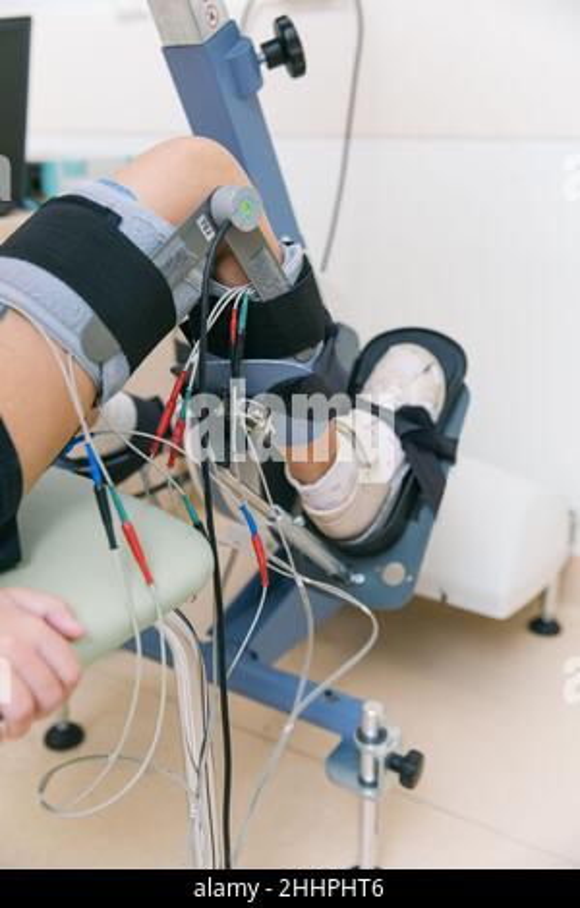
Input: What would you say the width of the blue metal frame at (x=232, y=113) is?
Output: I'd put it at 0.09m.
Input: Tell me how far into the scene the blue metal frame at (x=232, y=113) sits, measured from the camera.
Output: The blue metal frame at (x=232, y=113) sits about 1.65m away.
